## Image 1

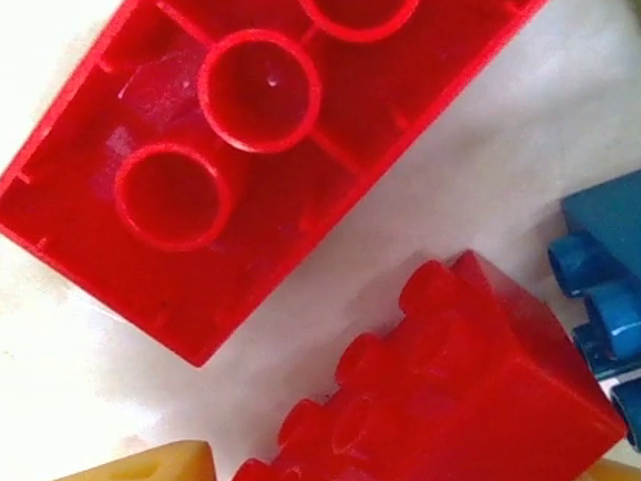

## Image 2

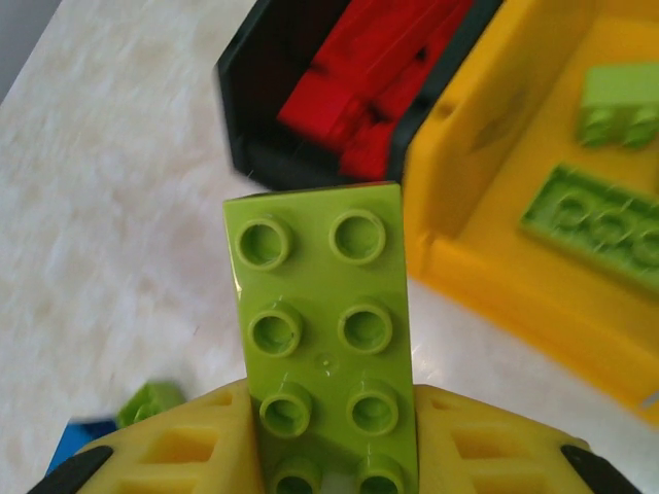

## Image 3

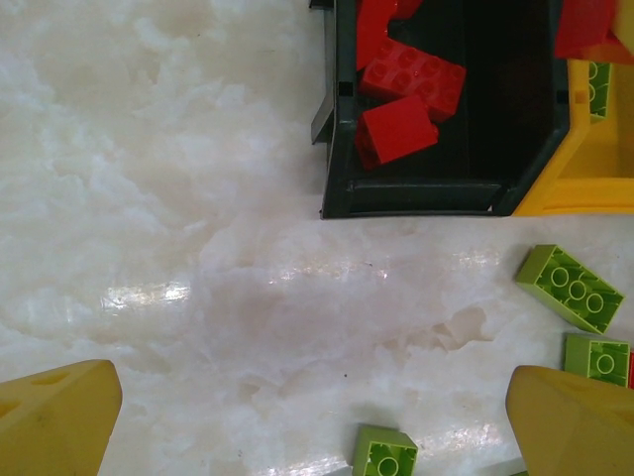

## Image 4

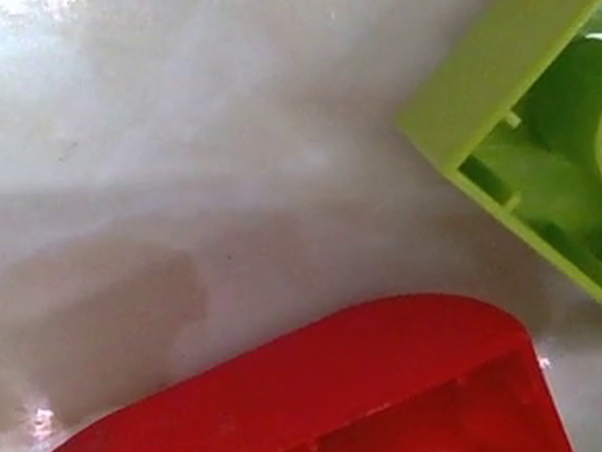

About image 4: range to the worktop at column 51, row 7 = 9 centimetres
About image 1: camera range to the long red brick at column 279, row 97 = 7 centimetres
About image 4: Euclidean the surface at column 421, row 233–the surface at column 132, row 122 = 4 centimetres
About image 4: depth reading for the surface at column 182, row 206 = 10 centimetres
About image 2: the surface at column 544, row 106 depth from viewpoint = 21 centimetres
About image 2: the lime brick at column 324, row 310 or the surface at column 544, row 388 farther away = the surface at column 544, row 388
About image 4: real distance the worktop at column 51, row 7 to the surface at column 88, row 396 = 5 centimetres
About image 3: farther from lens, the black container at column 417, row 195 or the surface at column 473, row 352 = the surface at column 473, row 352
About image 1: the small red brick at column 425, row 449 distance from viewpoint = 7 centimetres
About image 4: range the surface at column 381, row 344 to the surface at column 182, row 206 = 3 centimetres
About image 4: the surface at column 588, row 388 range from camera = 11 centimetres
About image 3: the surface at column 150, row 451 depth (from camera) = 24 centimetres
